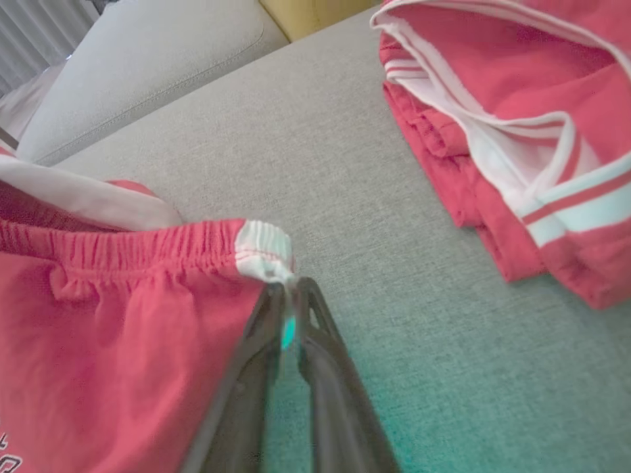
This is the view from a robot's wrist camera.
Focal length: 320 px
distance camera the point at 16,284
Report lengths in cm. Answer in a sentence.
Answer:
The point at 16,284 is at a depth of 10.9 cm.
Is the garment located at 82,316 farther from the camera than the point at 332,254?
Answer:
no
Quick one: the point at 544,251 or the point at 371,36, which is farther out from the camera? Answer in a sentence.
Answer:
Comparing how far the point at 371,36 and the point at 544,251 are from the camera, the farther is the point at 371,36.
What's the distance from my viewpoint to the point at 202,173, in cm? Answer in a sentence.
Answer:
The camera sees the point at 202,173 at a depth of 22.6 cm.
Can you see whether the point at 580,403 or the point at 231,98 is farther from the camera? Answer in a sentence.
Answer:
Of the point at 580,403 and the point at 231,98, the one with the larger depth is the point at 231,98.
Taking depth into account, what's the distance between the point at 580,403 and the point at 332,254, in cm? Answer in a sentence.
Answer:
The estimated distance from the point at 332,254 to the point at 580,403 is 10.6 cm.
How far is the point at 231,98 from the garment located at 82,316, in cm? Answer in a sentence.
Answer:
The point at 231,98 and the garment located at 82,316 are 23.9 cm apart.
